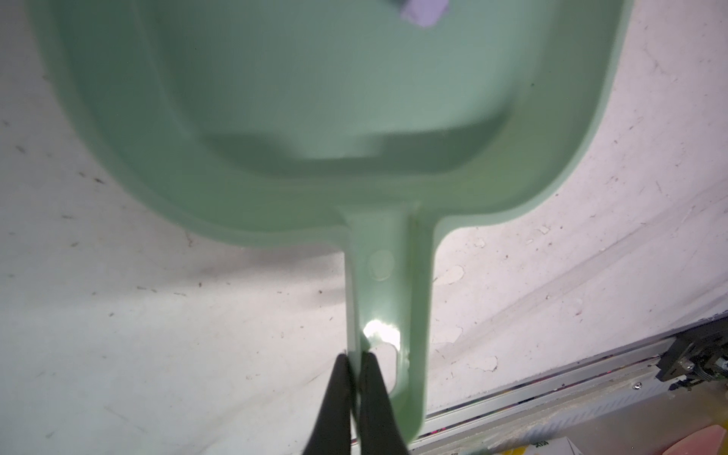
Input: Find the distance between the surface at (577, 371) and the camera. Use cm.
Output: Seen from the camera, the surface at (577, 371) lies at a depth of 24.5 centimeters.
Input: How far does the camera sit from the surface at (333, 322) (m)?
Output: The surface at (333, 322) appears at a camera distance of 0.134 meters.
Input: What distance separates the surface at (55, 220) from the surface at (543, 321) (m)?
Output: The surface at (55, 220) and the surface at (543, 321) are 0.261 meters apart.
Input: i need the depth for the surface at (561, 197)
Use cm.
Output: The estimated depth of the surface at (561, 197) from the camera is 13.2 centimeters.
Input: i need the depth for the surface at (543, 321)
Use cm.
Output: The depth of the surface at (543, 321) is 18.3 centimeters.
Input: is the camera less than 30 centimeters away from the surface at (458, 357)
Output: Yes.
